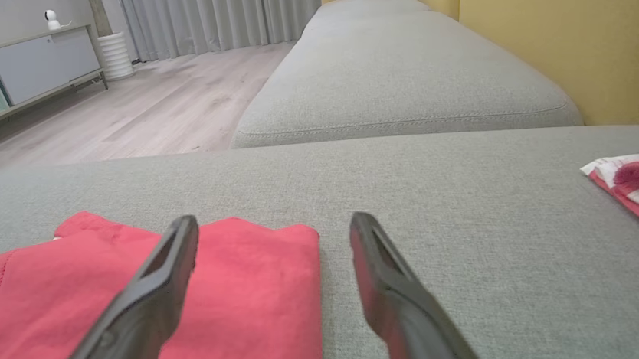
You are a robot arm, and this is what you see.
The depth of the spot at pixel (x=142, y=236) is 254 mm.
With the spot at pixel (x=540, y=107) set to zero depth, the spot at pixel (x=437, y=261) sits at -342 mm.
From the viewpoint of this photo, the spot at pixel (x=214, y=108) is 1962 mm away.
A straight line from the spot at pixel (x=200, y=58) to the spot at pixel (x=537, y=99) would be 3346 mm long.
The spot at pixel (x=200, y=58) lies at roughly 3447 mm from the camera.
